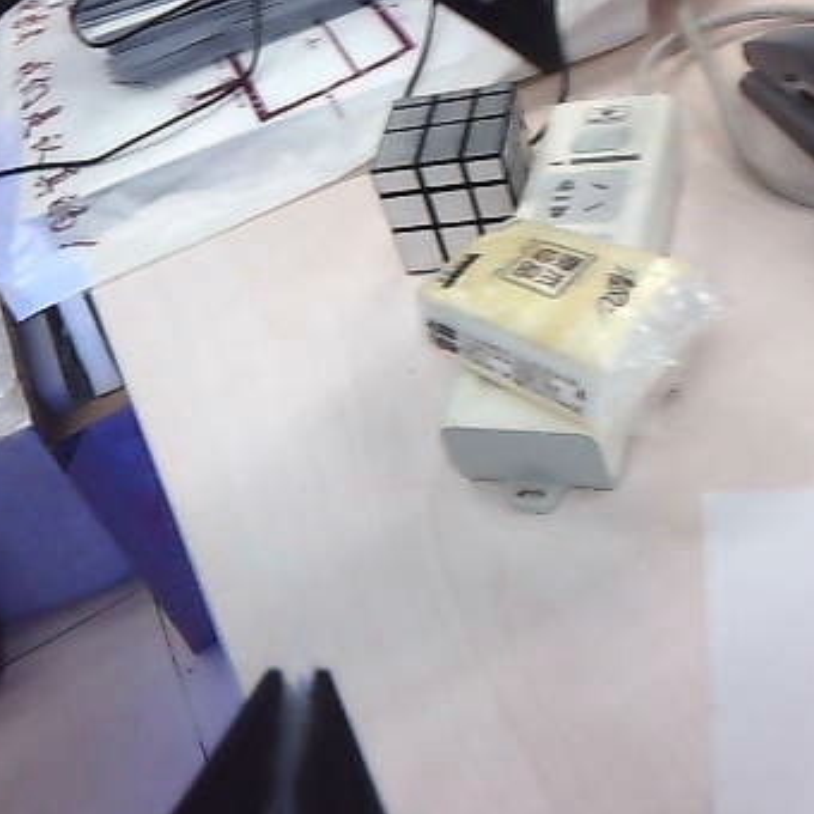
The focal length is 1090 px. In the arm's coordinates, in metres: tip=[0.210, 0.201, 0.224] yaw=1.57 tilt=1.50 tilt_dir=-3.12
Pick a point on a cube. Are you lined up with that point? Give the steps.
Cube: at (448, 166)
Where the gripper would land if lowered vertically: below the picture
Offset right in the picture ≈ -0.015 m
Offset up in the picture ≈ 0.327 m
Picture right, in the arm's axes = (cos(yaw), sin(yaw)) = (cos(1.57), sin(1.57)) = (0.001, 1.000)
Picture up, in the arm's axes = (-sin(yaw), cos(yaw)) = (-1.000, 0.001)
Move = offset right × picture right + offset up × picture up = -0.015 × (0.001, 1.000) + 0.327 × (-1.000, 0.001) = (-0.327, -0.015) m
Goal = tip + move = (0.210, 0.201) + (-0.327, -0.015) = (-0.117, 0.186) m
Distance to move = √((-0.327)² + (-0.015)²) = 0.327 m
Lined up (within 0.02 m)? 0.327 ≥ 0.02, so no
